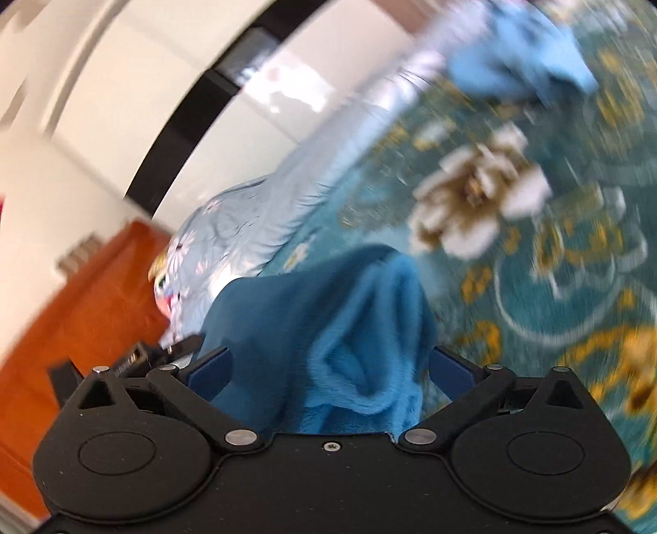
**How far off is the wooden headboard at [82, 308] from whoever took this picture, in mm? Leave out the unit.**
957

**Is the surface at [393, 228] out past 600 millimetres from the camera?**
no

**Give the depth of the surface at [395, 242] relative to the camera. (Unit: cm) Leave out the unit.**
30.6

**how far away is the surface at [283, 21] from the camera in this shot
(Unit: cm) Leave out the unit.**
134.3

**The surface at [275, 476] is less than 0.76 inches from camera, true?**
no

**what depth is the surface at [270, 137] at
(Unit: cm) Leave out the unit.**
171.8

